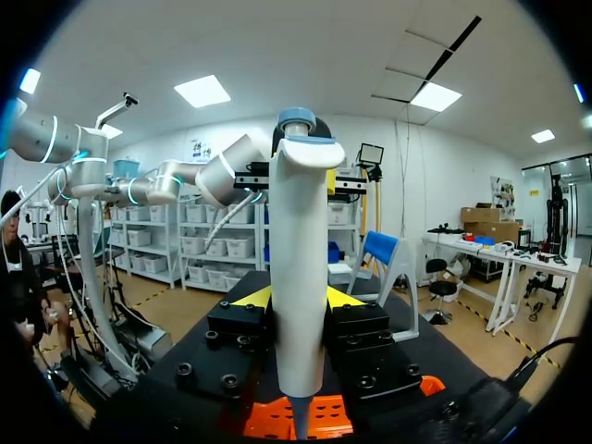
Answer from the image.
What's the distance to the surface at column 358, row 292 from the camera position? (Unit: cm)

The camera is 74.2 centimetres from the surface at column 358, row 292.

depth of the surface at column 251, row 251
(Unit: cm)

It's 240.3 centimetres away.

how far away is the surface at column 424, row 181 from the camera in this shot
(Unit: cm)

About 265.4 centimetres from the camera.

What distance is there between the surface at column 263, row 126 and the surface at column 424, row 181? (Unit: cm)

approx 270.2 centimetres

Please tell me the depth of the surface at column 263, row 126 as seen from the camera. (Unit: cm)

Around 276.2 centimetres.

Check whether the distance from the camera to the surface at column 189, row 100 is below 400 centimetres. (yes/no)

yes

